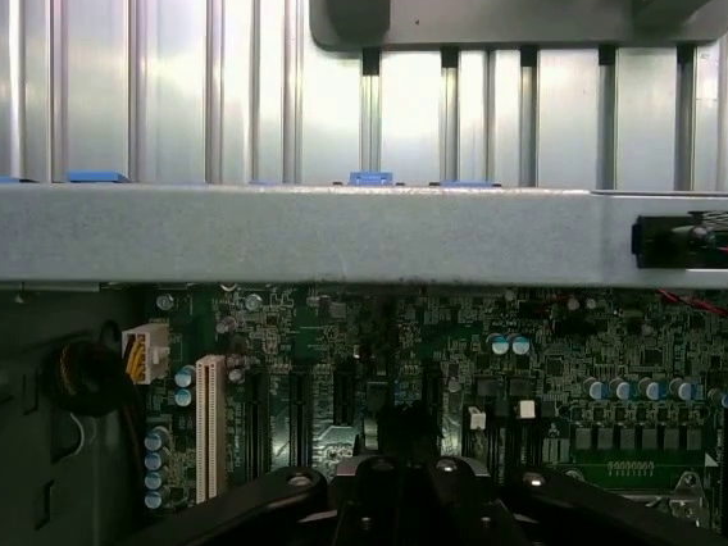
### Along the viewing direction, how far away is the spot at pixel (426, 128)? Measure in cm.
Roughly 25.2cm

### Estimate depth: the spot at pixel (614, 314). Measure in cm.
Roughly 23.2cm

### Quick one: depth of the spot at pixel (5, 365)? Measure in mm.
Roughly 164mm

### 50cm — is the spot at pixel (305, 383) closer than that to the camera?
Yes

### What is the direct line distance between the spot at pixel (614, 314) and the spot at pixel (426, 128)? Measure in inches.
Roughly 5.0in

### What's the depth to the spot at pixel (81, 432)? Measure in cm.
Roughly 19.8cm

